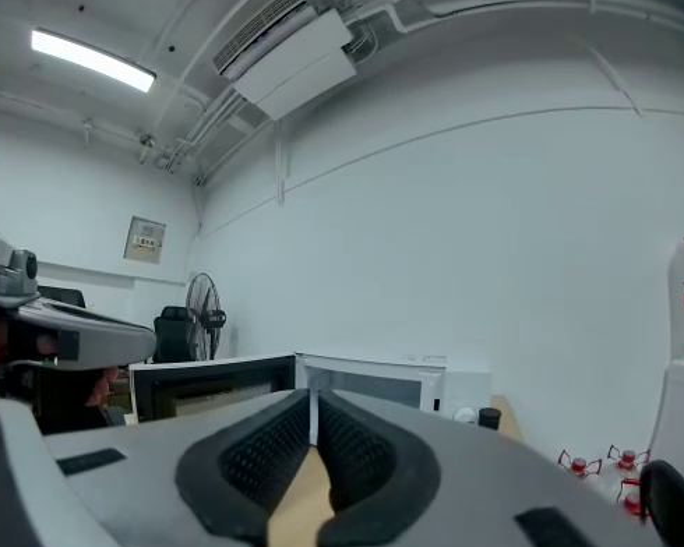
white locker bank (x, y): no white locker bank visible
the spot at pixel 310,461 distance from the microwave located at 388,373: 0.28 metres
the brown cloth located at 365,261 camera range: not in frame
